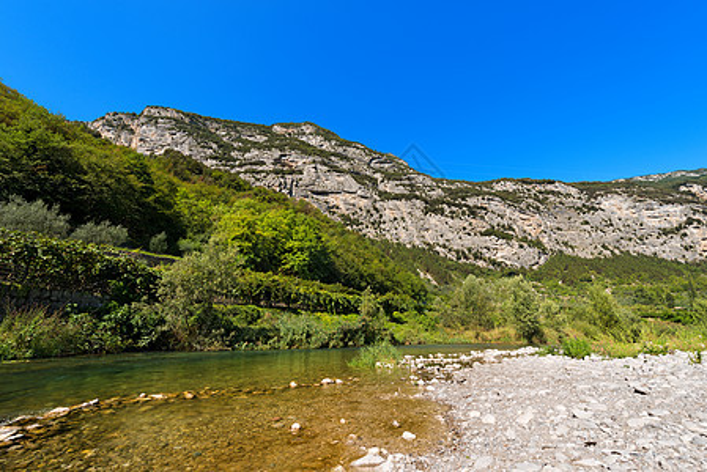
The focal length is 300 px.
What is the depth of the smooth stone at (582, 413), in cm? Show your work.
Endpoints: (571, 413), (593, 413)
Actual size ≈ 34.4 cm
Size in the image = 593 - 571 = 22 px
Depth = focal length · actual size / size in the image = 300 · 34.4 / 22 = 469.1 cm
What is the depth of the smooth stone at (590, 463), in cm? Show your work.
Endpoints: (574, 463), (602, 463)
Actual size ≈ 27.7 cm
Size in the image = 602 - 574 = 28 px
Depth = focal length · actual size / size in the image = 300 · 27.7 / 28 = 296.8 cm
